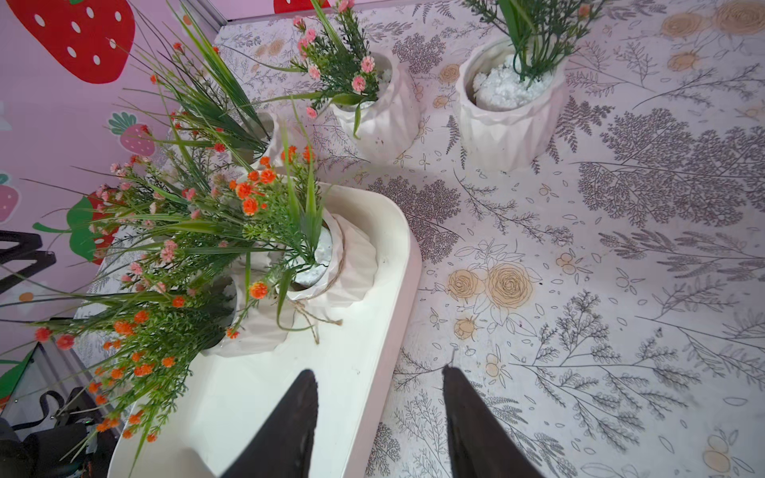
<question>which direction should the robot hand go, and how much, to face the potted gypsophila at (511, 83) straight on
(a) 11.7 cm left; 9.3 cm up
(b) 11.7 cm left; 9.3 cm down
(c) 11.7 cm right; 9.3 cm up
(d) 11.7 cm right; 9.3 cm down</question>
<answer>c</answer>
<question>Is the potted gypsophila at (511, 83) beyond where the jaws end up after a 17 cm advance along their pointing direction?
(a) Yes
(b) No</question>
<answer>a</answer>
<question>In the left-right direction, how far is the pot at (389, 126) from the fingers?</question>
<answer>1.0 cm right.</answer>
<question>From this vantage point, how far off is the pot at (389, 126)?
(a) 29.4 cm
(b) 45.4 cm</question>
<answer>a</answer>
